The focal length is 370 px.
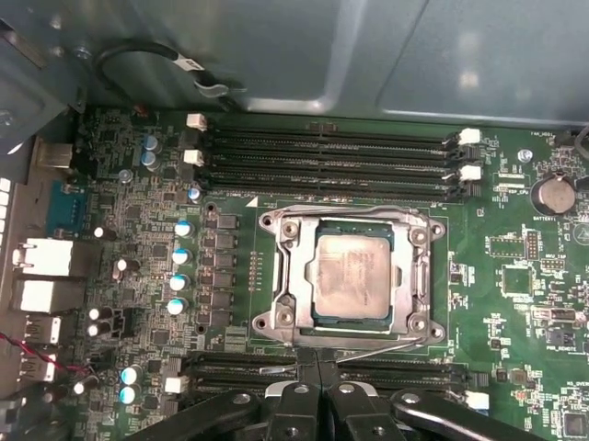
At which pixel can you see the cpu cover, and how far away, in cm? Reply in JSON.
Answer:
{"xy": [291, 275], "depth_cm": 19.3}

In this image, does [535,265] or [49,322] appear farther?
[535,265]

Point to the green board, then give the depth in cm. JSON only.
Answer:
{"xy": [525, 275], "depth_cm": 20.0}

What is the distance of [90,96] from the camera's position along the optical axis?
19.8 centimetres

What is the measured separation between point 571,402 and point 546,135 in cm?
14.8

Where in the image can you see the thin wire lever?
[387,346]

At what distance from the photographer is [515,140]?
211mm

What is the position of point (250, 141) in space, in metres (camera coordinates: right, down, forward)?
(-0.024, -0.047, 0.208)

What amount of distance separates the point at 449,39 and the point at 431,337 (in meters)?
0.144

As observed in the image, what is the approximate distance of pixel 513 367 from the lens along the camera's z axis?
0.194m

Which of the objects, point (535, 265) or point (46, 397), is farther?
point (535, 265)

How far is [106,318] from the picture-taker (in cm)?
18.6

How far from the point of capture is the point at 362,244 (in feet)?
0.633

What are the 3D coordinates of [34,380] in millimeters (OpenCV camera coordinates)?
(-126, 76, 176)

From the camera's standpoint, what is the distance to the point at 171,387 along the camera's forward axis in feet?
0.565

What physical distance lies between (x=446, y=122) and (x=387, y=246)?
83 millimetres

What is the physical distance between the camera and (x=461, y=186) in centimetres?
19.2

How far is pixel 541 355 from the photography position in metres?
0.195

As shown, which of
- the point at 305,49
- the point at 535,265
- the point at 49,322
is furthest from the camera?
the point at 535,265

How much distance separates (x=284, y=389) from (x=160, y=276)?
4.39 inches
